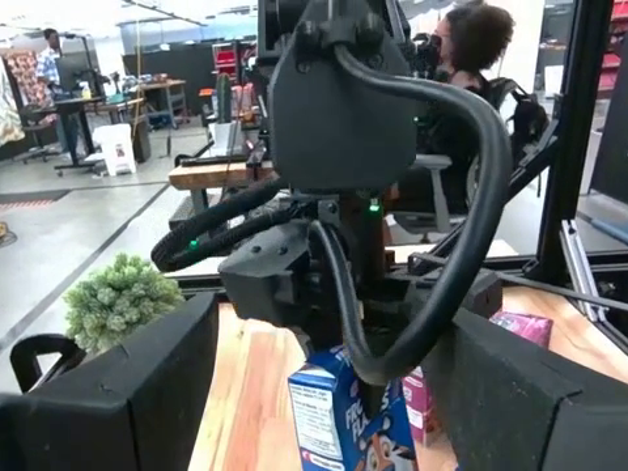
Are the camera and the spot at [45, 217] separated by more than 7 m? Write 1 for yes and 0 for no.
0
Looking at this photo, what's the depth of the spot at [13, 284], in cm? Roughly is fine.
279 cm
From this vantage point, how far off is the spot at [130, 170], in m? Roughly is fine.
5.36 m
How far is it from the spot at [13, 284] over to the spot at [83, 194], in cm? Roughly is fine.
219 cm
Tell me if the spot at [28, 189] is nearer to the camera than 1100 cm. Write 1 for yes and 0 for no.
1
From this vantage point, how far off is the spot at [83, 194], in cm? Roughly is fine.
473 cm
